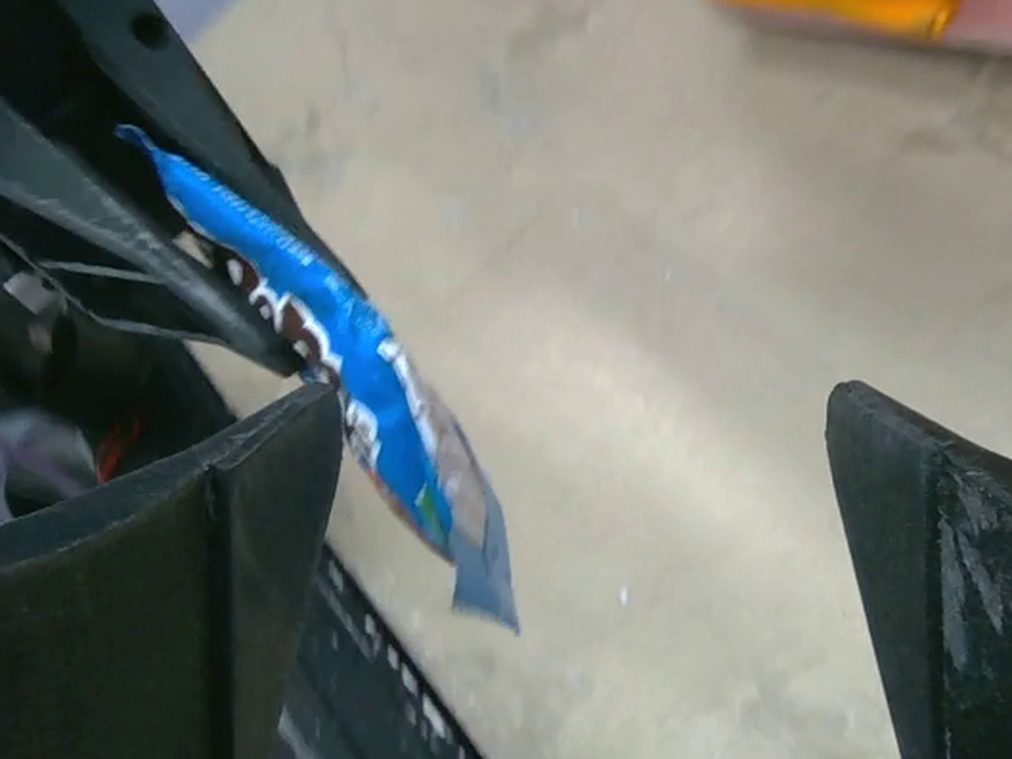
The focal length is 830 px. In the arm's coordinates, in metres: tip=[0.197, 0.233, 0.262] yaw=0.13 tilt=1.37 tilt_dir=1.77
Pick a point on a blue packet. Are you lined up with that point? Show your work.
Blue packet: pixel (412, 452)
Spot straight below the gripper: (785, 588)
Gap right in the picture ~ -0.038 m
Gap up in the picture ~ -0.004 m
Picture right, in the arm's axes = (cos(yaw), sin(yaw)) = (cos(0.13), sin(0.13)) = (0.992, 0.130)
Picture up, in the arm's axes = (-sin(yaw), cos(yaw)) = (-0.130, 0.992)
Move = gap right * picture right + gap up * picture up = -0.038 * (0.992, 0.130) + (-0.004) * (-0.130, 0.992) = (-0.037, -0.009) m
Goal = tip + move = (0.197, 0.233) + (-0.037, -0.009) = (0.160, 0.224) m
Length of the move = sqrt((-0.037)**2 + (-0.009)**2) = 0.038 m
Lined up (within 0.02 m)? 0.038 >= 0.02, so no
